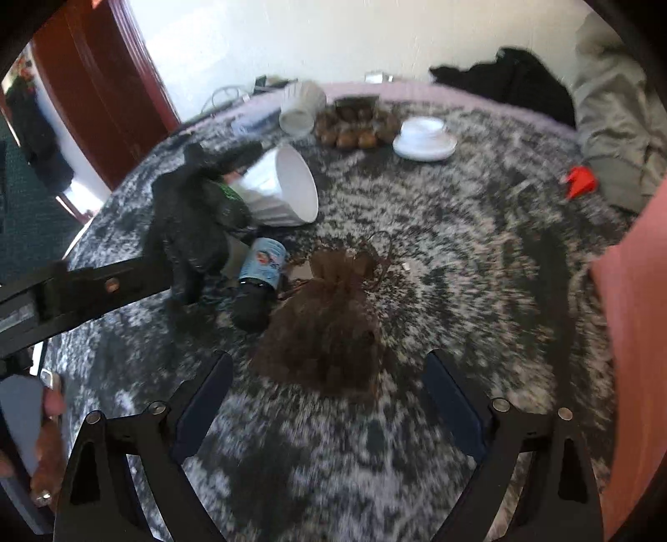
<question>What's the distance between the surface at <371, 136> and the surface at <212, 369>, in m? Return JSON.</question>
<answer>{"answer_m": 0.233}</answer>
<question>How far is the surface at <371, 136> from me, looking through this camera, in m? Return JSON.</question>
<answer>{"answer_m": 0.218}</answer>
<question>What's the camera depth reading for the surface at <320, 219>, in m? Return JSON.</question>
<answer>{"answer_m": 0.185}</answer>
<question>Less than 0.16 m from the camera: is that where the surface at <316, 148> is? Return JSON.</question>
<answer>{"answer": false}</answer>
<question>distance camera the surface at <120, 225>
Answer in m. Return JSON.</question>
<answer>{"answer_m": 0.257}</answer>
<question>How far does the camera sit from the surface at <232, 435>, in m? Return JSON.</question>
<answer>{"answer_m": 0.114}</answer>
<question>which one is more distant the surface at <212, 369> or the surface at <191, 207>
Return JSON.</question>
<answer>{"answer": "surface at <191, 207>"}</answer>
